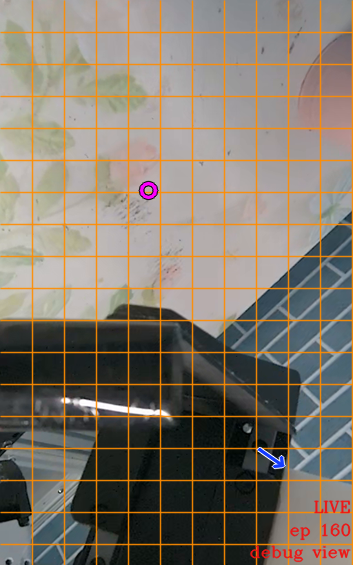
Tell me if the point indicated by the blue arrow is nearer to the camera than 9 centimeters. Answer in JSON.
{"result": false}
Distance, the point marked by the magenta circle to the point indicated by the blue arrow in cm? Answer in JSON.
{"result_cm": 36.6}
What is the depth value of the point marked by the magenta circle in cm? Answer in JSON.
{"result_cm": 47.7}
